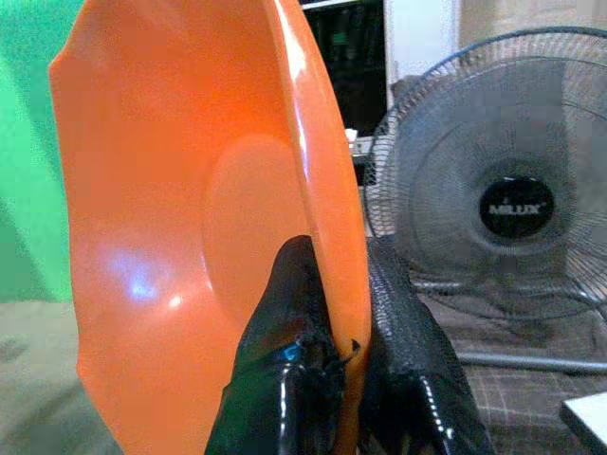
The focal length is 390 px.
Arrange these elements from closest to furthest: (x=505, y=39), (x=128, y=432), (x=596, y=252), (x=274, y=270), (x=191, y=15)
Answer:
1. (x=274, y=270)
2. (x=191, y=15)
3. (x=128, y=432)
4. (x=505, y=39)
5. (x=596, y=252)

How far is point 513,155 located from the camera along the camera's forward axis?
557 mm

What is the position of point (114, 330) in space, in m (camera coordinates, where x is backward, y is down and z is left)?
(-0.188, 0.053, 0.093)

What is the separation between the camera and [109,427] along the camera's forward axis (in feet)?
0.563

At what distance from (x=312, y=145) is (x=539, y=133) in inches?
23.42

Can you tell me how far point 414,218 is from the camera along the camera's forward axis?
63.4 centimetres

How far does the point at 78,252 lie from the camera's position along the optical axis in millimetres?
186

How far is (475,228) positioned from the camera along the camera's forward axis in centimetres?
61.6

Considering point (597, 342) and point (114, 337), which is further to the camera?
point (597, 342)

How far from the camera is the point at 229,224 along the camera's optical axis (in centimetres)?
17.0

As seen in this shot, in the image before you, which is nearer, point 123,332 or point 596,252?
point 123,332

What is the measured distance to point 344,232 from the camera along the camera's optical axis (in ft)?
0.193

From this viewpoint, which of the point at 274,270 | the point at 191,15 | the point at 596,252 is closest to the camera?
the point at 274,270

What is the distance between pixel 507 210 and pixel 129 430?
1.914 feet

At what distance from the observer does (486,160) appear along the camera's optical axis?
0.569m

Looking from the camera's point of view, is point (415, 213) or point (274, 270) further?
point (415, 213)

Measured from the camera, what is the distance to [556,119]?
0.529 m

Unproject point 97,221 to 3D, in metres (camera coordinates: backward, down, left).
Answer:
(-0.185, -0.001, 0.099)

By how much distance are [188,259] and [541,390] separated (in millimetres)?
628

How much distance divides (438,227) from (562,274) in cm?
21.8

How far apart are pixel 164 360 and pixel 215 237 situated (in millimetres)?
64

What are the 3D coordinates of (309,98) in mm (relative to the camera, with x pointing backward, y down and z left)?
(-60, -20, -1)

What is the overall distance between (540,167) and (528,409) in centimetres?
35.7
